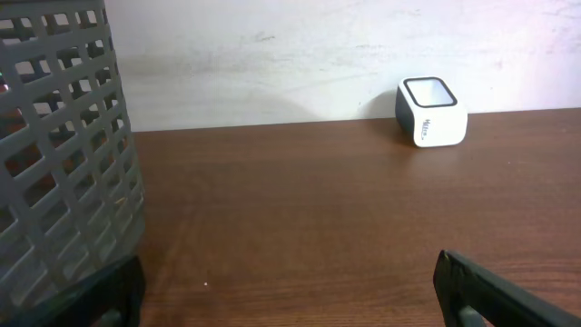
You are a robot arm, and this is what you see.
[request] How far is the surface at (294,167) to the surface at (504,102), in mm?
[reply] 473 mm
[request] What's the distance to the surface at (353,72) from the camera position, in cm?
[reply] 57.2 cm
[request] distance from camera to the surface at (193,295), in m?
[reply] 0.281 m
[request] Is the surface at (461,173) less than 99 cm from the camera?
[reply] yes
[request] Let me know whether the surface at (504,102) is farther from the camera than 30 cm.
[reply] yes
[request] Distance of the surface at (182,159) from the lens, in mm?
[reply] 513 mm
